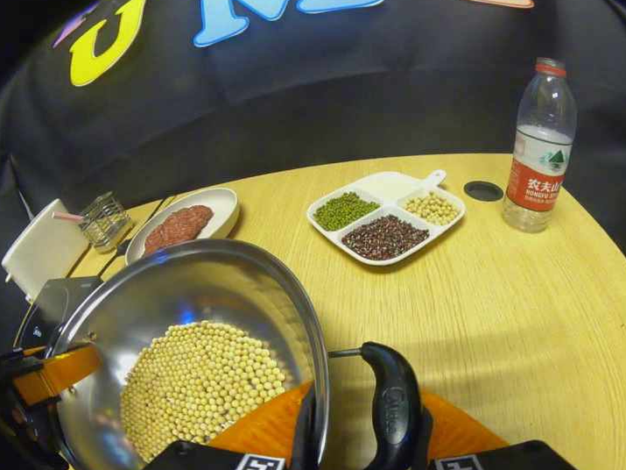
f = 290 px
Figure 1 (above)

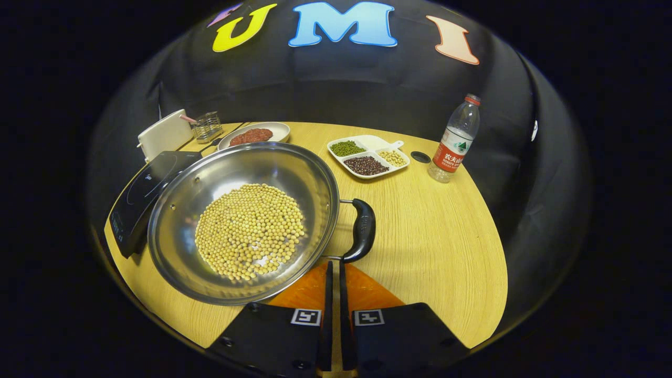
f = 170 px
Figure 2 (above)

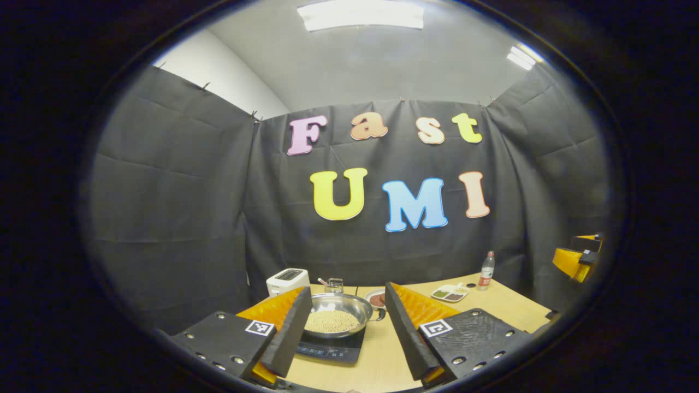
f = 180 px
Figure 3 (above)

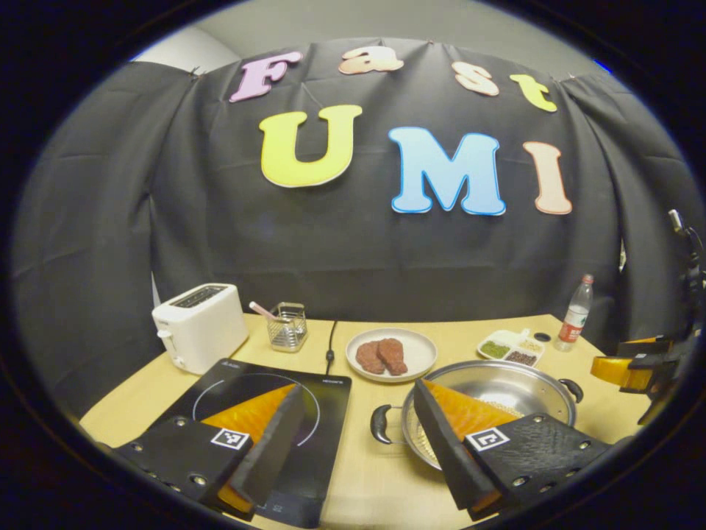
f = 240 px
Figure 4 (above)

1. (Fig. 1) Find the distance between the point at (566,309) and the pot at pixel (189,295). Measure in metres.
0.335
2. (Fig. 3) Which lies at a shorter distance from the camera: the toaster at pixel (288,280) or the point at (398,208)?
toaster at pixel (288,280)
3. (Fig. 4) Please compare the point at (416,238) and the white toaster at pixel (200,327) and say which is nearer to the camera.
white toaster at pixel (200,327)
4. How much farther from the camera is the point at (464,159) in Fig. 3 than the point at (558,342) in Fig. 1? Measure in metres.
0.816
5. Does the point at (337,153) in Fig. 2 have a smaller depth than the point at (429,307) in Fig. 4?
yes
